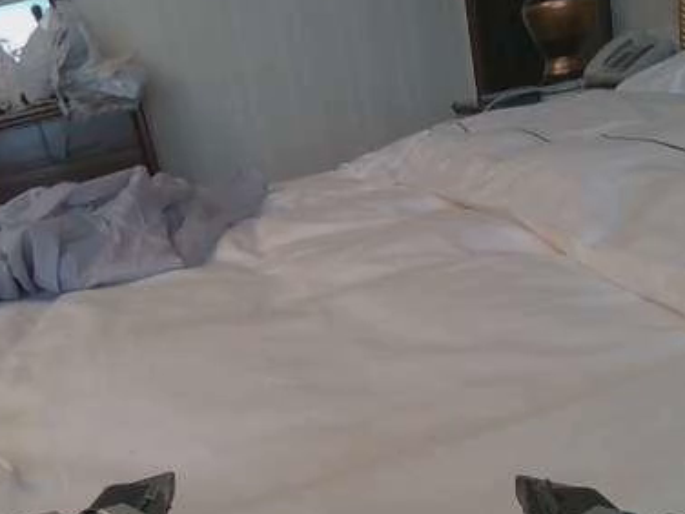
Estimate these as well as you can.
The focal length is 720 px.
For the point at (554,66) versus the point at (101,102), closer to the camera is the point at (554,66).
The camera is separated from the crumpled grey-blue garment seen at (71,236) by 3 ft.
In this image, the depth of the point at (33,86) is roughly 9 ft.
Seen from the camera, of the point at (644,381) and the point at (224,55) the further one is the point at (224,55).
The real-world distance between the crumpled grey-blue garment seen at (71,236) and the point at (33,86) is approximately 7 ft.
The distance between the lens and the point at (596,276) is 2 ft.
From the lens, the point at (460,82) is about 12 ft away.
